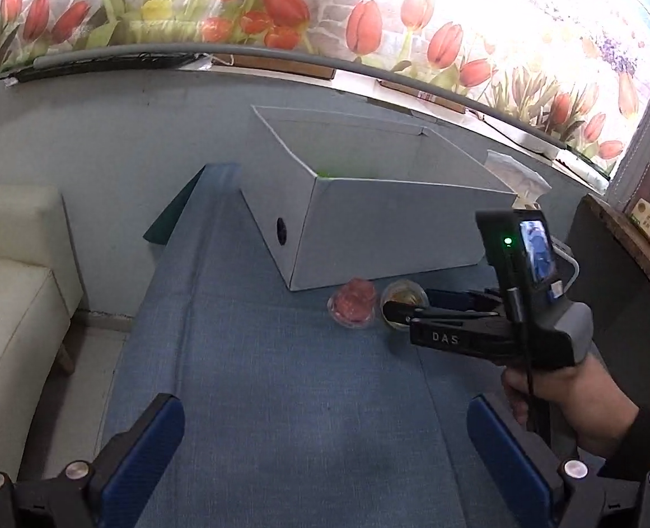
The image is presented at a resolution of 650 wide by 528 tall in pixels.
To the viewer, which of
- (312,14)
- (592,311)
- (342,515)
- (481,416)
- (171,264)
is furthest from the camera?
(592,311)

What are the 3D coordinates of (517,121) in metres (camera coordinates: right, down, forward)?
(0.391, -0.305, 0.589)

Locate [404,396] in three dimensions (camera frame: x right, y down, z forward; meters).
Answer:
(0.065, 0.107, 0.262)

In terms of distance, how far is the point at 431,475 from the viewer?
0.210m

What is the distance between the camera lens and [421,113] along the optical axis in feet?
1.891

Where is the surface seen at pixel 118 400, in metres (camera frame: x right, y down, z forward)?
(-0.150, 0.094, 0.202)

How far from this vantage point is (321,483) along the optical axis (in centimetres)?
19.3

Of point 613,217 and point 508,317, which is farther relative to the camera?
point 613,217

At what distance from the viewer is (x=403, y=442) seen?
22.8 centimetres

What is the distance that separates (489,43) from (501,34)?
33 mm

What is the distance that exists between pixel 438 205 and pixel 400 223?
0.045 metres

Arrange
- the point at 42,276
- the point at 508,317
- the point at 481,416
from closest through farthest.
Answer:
1. the point at 481,416
2. the point at 508,317
3. the point at 42,276

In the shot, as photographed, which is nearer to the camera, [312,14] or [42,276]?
[312,14]

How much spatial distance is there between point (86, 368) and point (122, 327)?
168mm

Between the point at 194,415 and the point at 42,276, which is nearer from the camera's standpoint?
the point at 194,415

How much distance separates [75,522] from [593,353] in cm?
54.6

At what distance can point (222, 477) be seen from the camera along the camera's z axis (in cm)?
18.1

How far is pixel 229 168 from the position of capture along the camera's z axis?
49.9 cm

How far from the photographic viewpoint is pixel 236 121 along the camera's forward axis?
0.565m

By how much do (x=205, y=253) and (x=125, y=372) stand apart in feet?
0.497

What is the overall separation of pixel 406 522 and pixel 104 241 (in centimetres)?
79.9

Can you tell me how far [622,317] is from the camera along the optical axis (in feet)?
3.275

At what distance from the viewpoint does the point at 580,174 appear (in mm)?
716
